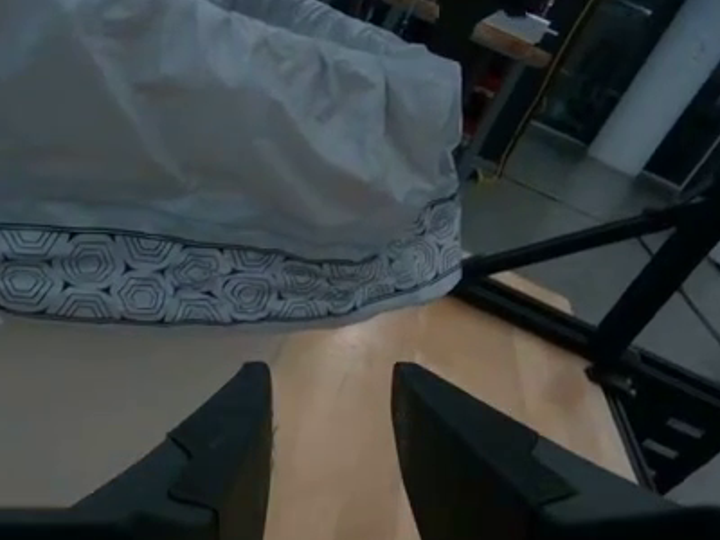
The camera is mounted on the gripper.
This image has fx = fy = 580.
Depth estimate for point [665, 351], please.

325.8 cm

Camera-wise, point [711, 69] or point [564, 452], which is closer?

Point [564, 452]

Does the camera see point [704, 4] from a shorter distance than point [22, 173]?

Nope

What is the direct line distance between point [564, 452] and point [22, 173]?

17.5 cm

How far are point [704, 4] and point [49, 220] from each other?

641.7 cm

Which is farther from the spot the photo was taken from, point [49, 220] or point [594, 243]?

Point [594, 243]

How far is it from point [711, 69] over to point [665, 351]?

347.9 cm

